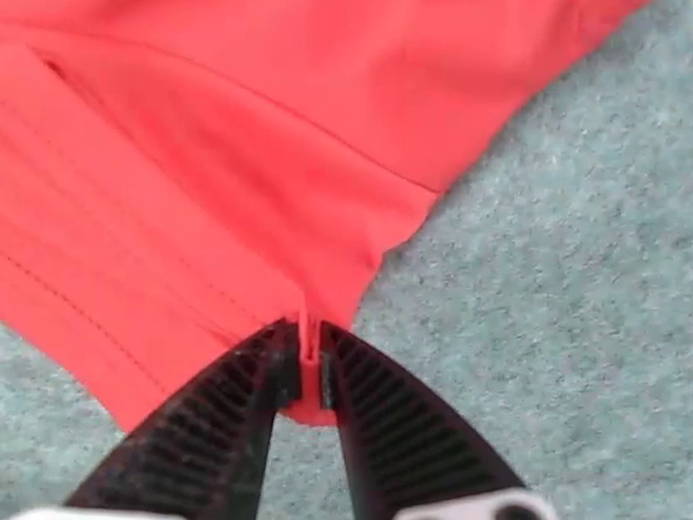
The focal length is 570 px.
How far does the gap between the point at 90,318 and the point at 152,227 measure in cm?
3.1

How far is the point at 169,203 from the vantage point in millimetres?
143

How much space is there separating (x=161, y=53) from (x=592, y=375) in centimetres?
16.0

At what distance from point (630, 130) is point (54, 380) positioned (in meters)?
0.177

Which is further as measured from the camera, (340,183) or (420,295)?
(420,295)

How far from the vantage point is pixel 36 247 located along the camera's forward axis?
0.144 metres

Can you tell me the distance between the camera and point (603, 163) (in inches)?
6.41

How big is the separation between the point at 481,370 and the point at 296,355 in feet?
0.262

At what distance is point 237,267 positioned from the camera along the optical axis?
0.148 m

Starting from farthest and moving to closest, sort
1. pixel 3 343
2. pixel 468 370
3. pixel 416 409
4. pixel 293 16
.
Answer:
pixel 468 370 → pixel 3 343 → pixel 293 16 → pixel 416 409

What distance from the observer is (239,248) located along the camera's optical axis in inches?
5.84

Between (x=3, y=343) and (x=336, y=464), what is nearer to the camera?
(x=3, y=343)

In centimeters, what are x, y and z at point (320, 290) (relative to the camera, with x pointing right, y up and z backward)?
(-0.7, -0.8, -15.2)

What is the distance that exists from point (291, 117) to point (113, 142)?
0.143 feet

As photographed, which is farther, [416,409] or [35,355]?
[35,355]

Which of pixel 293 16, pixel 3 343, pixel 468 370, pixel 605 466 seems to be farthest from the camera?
pixel 605 466

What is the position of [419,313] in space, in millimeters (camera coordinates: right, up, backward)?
(22, -16, -171)

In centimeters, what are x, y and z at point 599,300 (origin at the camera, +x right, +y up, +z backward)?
(7.8, -1.2, -17.8)

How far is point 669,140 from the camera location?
163mm

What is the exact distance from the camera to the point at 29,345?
0.157m

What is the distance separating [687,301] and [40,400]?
0.653 feet

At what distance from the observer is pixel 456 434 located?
9.4cm

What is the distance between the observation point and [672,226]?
0.567 feet
